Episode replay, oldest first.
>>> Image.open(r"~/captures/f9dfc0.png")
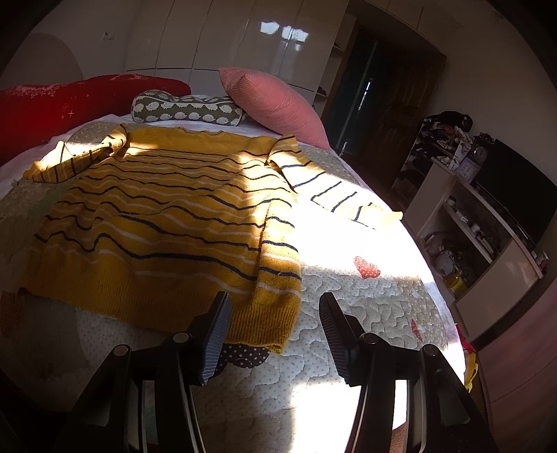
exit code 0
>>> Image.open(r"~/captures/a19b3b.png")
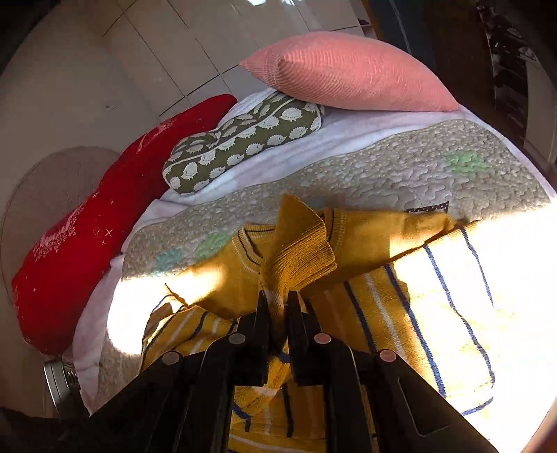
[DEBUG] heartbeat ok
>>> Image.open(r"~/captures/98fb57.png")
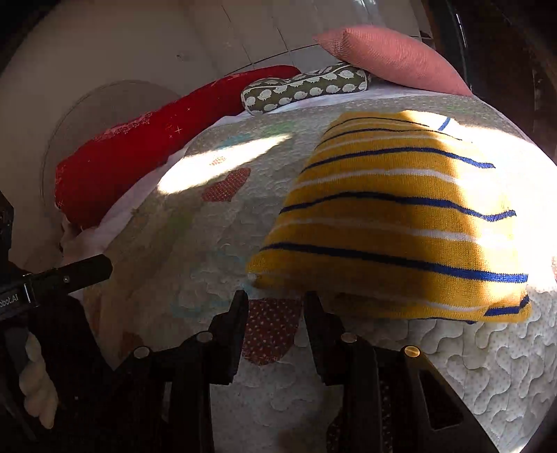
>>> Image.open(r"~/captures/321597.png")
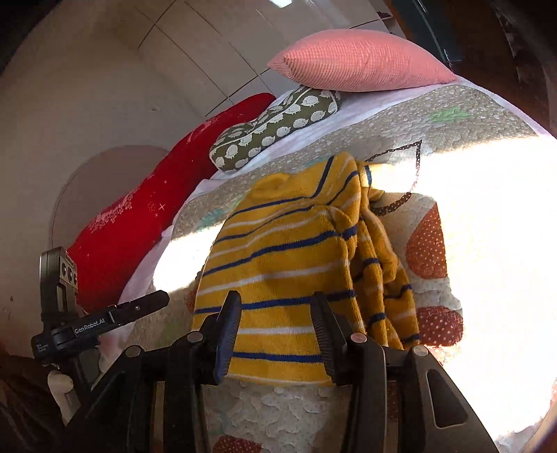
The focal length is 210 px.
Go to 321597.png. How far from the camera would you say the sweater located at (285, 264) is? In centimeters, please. The camera sees the sweater located at (285, 264) at a depth of 16.2 cm.
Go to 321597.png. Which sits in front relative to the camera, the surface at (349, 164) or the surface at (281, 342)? Of the surface at (349, 164) and the surface at (281, 342), the shallower in depth is the surface at (281, 342).
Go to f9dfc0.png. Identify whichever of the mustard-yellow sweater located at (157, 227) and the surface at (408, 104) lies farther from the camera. Of the mustard-yellow sweater located at (157, 227) and the surface at (408, 104), the more remote from the camera is the surface at (408, 104).
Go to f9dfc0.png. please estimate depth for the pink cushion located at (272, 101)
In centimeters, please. The z-distance from the camera to the pink cushion located at (272, 101) is 53.4 cm.
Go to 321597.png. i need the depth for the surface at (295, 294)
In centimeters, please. The picture puts the surface at (295, 294) at a depth of 15.2 cm.
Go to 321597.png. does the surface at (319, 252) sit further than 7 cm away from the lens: Yep.
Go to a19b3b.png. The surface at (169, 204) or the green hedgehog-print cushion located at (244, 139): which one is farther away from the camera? Between the surface at (169, 204) and the green hedgehog-print cushion located at (244, 139), the one lying at greater depth is the surface at (169, 204).
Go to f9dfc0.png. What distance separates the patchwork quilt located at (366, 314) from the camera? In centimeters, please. The patchwork quilt located at (366, 314) sits 21.8 cm from the camera.
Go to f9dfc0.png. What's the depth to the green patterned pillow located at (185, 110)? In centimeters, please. The camera sees the green patterned pillow located at (185, 110) at a depth of 57.7 cm.
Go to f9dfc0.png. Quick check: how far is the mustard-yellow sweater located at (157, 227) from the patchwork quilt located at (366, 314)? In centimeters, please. Going straight from the mustard-yellow sweater located at (157, 227) to the patchwork quilt located at (366, 314) covers 25.4 cm.
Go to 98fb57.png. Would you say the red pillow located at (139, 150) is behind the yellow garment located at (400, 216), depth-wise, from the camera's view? Yep.
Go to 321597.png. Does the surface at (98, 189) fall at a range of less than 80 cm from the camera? Nope.
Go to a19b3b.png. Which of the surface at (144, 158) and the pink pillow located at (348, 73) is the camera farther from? Of the surface at (144, 158) and the pink pillow located at (348, 73), the one sitting further away is the surface at (144, 158).
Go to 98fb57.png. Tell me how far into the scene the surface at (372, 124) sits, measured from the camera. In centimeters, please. Looking through the camera, the surface at (372, 124) is about 15.8 cm away.
